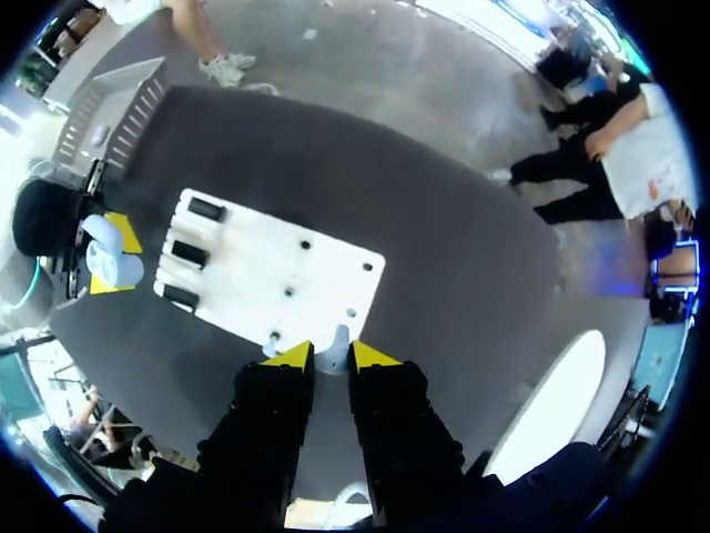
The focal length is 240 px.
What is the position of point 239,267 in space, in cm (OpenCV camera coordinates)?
(-12.9, 1.0, 27.7)

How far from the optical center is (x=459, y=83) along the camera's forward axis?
3.589ft

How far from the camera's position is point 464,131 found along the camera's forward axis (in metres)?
1.080

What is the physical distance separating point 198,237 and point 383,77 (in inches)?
54.38

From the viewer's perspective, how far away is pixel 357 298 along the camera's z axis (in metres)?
0.286

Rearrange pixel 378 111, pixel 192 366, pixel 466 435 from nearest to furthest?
1. pixel 192 366
2. pixel 466 435
3. pixel 378 111

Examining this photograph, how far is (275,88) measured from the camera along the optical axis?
3.353ft

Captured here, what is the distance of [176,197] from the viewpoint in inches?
10.81

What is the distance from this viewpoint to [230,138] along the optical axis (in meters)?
0.283

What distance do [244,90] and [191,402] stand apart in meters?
0.513

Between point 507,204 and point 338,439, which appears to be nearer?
point 338,439

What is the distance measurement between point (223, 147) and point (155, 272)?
0.691ft

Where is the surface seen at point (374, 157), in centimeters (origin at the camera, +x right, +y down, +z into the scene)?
(4.5, -14.0, 30.0)

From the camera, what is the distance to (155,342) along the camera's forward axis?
10.45 inches

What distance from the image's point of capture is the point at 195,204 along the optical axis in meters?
0.249

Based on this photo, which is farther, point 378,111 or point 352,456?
point 378,111

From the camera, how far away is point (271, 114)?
0.951 ft

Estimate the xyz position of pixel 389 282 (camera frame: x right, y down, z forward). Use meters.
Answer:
(0.062, 0.030, 0.297)

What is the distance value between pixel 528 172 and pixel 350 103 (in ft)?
3.366

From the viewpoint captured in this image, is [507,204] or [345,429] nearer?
[345,429]

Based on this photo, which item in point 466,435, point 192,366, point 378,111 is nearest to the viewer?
point 192,366

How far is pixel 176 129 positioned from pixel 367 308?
0.412m

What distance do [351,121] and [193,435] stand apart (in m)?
0.584
